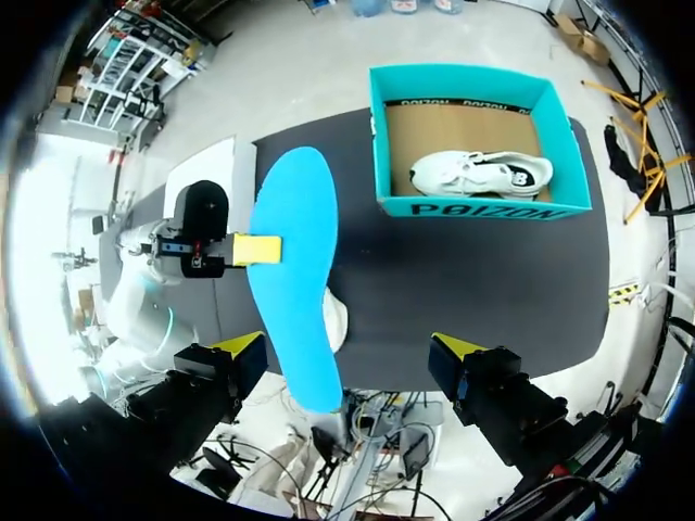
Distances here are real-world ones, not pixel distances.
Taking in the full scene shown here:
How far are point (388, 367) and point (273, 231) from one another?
1.479ft

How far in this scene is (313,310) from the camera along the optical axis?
17.9 centimetres

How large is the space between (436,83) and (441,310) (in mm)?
494

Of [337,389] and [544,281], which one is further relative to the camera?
[544,281]

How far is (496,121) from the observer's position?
1.289 ft

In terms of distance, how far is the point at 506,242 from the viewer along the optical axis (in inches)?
16.29

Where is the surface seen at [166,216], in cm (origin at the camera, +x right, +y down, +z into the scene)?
(-65.3, -14.1, 62.1)

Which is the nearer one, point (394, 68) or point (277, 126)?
point (394, 68)

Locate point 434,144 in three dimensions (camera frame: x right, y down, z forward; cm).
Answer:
(18.9, -24.8, 44.5)

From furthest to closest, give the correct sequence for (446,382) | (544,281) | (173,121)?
(173,121) > (544,281) > (446,382)

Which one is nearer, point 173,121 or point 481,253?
point 481,253

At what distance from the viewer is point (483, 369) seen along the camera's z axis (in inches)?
2.52

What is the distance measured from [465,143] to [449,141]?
38 mm

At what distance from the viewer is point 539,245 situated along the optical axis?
0.387 m

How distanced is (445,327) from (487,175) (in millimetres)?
325

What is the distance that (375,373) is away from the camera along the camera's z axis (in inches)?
20.02

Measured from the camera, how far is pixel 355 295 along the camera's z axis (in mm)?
517

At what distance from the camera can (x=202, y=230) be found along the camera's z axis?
0.217 meters

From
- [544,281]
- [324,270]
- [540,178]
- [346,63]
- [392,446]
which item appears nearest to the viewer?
[324,270]

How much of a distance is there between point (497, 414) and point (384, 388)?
53.8 centimetres

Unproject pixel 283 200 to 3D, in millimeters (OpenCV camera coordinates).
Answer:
(-56, -48, 187)

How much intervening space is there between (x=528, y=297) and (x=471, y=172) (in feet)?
1.017

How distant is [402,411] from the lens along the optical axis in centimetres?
102.0
